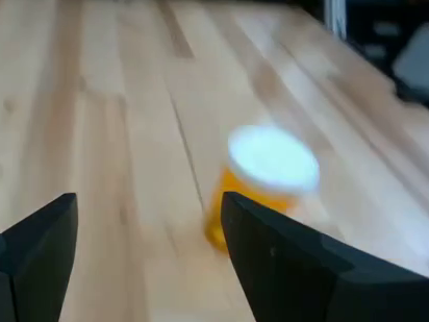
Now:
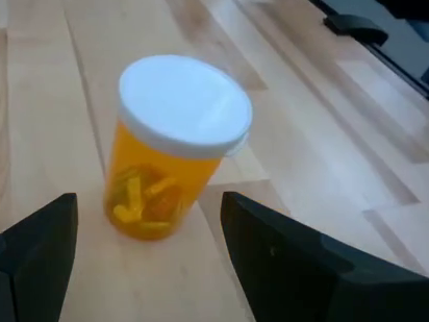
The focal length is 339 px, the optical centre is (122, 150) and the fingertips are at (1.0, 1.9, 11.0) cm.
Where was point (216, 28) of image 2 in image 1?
[287, 94]
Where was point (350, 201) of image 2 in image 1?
[409, 247]
